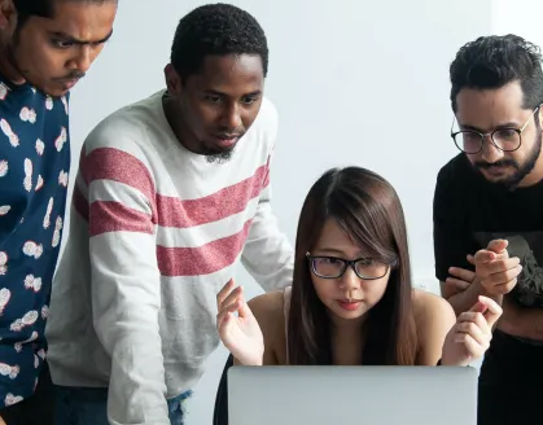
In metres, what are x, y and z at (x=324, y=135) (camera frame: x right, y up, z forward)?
(0.16, 0.23, 3.24)

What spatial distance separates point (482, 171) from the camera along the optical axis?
223 cm

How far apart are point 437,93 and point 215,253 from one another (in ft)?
3.79

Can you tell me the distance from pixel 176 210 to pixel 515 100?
27.8 inches

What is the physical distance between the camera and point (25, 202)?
1.96 metres

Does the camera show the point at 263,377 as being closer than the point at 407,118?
Yes

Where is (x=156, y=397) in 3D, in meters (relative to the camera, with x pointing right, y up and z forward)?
(-0.20, -0.32, 1.93)

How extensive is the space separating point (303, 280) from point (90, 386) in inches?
20.5

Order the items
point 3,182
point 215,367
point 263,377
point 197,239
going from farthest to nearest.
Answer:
point 215,367 > point 197,239 > point 3,182 > point 263,377

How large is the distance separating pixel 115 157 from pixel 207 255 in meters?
0.31

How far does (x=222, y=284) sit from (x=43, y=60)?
0.70 m

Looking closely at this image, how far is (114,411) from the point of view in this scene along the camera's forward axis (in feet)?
6.40

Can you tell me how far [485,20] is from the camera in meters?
3.16

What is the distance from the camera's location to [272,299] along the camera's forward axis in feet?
7.00

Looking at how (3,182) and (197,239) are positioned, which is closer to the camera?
(3,182)

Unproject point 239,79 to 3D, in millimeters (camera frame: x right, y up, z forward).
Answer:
(-61, 251, 2096)

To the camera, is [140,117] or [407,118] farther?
[407,118]

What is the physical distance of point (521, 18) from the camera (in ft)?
11.6

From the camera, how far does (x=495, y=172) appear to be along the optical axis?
2.21m

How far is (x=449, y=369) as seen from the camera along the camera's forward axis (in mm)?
1517

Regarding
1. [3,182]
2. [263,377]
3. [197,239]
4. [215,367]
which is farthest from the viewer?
[215,367]

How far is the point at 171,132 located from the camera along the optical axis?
7.33 feet

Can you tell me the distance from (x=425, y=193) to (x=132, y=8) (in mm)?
1006
